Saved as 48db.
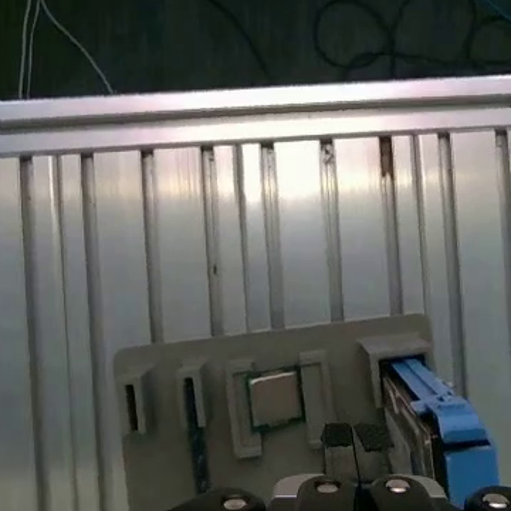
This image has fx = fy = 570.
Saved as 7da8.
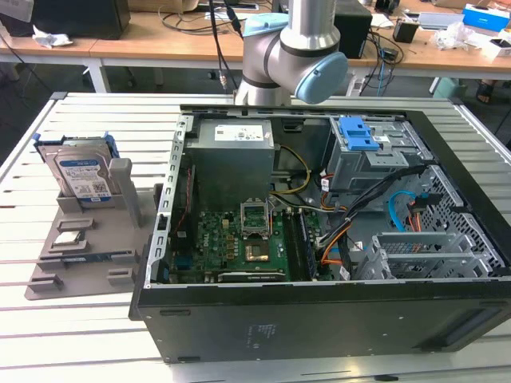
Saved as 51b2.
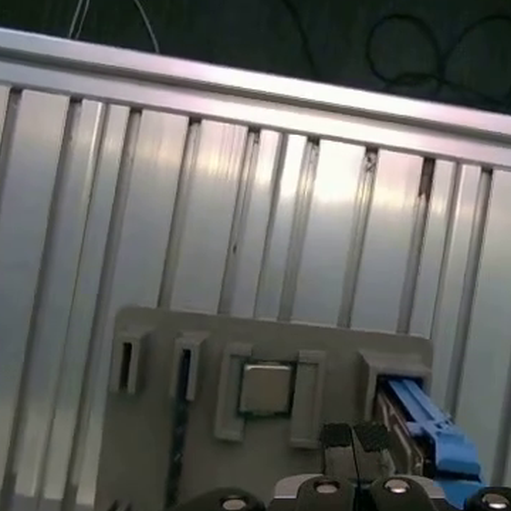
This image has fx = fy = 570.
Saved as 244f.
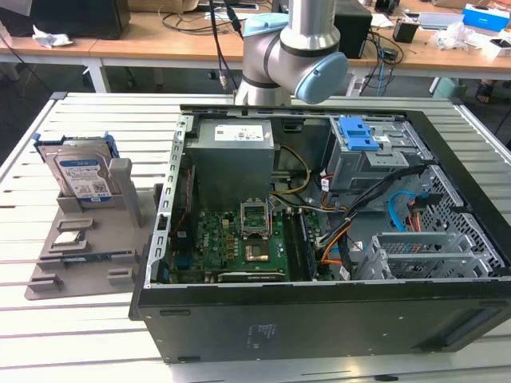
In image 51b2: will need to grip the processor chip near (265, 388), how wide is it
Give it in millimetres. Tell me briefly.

About 32 mm.

